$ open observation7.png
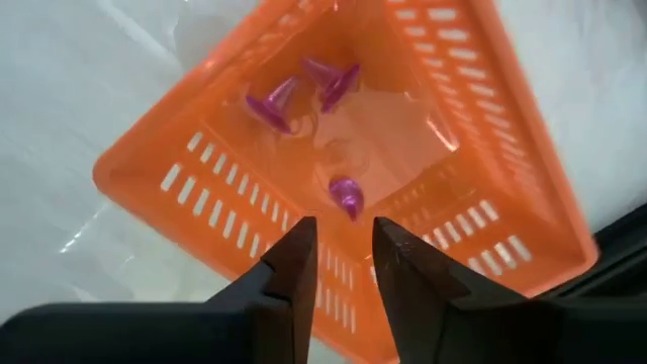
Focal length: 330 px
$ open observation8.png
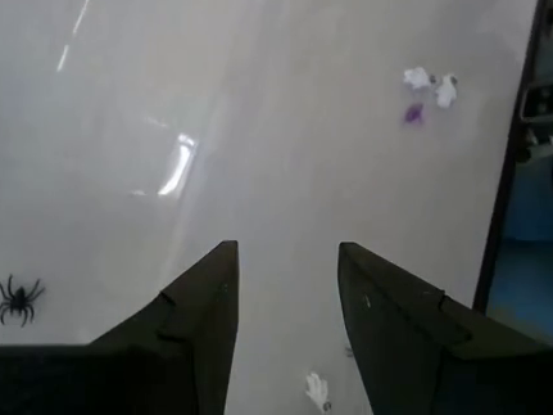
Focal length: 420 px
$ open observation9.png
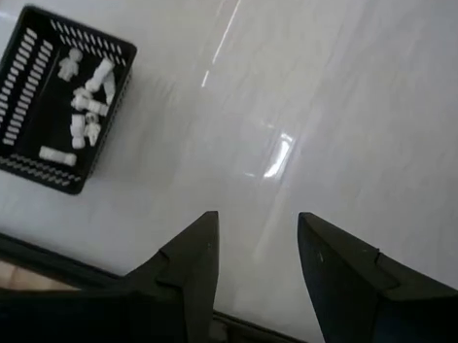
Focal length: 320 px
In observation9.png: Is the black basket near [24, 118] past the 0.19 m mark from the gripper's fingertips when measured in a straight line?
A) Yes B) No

A)

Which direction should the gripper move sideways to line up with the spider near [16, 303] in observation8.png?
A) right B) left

B)

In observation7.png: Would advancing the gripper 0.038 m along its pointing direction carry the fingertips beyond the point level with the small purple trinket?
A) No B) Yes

A)

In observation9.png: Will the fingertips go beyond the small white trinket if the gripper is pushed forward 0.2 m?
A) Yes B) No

B)

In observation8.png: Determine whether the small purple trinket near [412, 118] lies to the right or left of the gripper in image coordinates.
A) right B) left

A)

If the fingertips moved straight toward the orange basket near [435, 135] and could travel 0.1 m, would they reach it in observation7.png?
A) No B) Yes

B)

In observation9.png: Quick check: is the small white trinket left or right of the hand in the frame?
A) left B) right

A)

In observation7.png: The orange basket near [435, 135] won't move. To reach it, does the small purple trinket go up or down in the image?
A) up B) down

A)

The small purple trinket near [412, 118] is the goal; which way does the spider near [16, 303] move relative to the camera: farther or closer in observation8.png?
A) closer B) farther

B)

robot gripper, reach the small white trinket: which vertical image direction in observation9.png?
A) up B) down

A)

